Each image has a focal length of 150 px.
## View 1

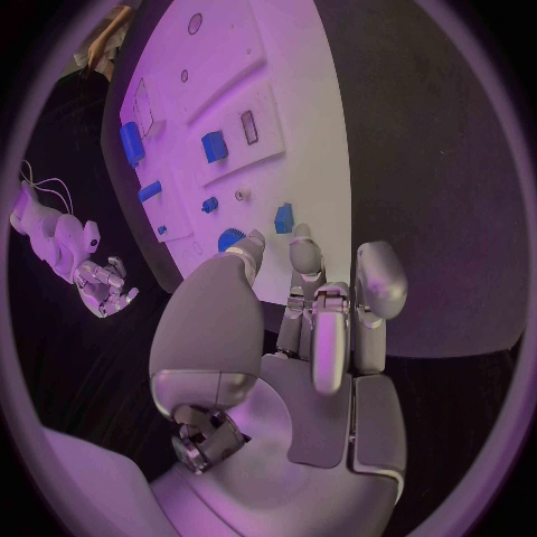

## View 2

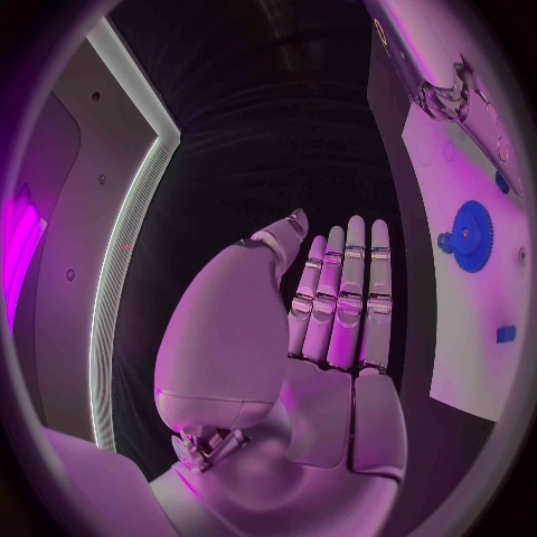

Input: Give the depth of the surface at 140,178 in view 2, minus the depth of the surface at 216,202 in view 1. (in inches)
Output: 30.8
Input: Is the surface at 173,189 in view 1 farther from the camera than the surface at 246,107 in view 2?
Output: No.
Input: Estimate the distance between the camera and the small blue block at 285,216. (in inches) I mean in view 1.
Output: 5.4
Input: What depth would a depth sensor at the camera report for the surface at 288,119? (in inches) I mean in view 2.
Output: 30.8
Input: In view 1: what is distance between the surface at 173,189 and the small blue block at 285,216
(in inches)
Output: 7.4
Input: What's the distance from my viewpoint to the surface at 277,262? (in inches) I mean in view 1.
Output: 7.7
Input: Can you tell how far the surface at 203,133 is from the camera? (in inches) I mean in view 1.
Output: 5.3
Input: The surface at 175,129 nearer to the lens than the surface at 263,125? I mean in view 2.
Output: No.
